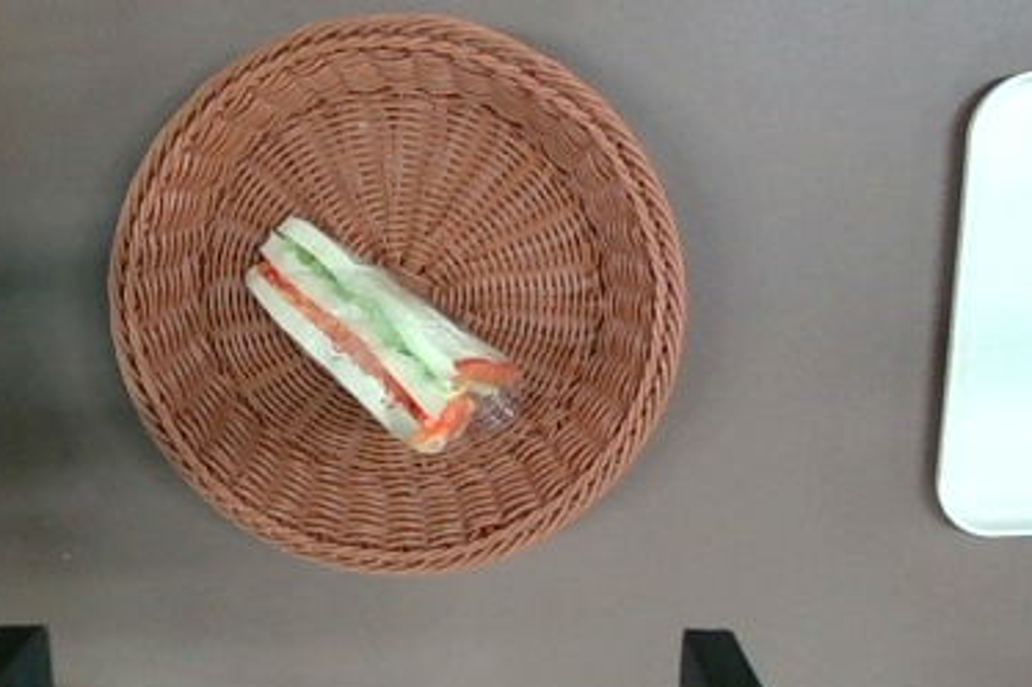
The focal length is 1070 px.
To reach the horizontal middle of the picture, the basket located at (224, 426) must slide right.
The horizontal direction the basket located at (224, 426) must move in the image to reach the sandwich is right.
